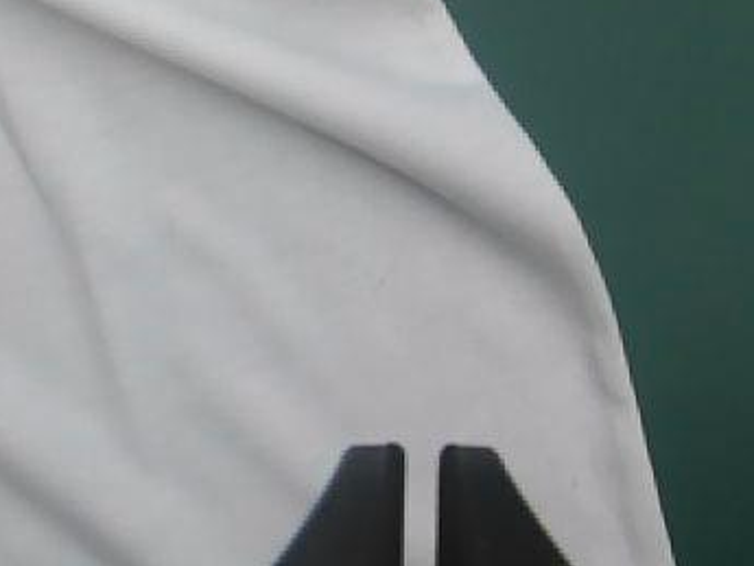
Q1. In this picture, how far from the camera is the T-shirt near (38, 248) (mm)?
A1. Approximately 278 millimeters.

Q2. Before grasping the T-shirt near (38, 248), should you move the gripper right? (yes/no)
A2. No.

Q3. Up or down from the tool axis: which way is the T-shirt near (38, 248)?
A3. Down.

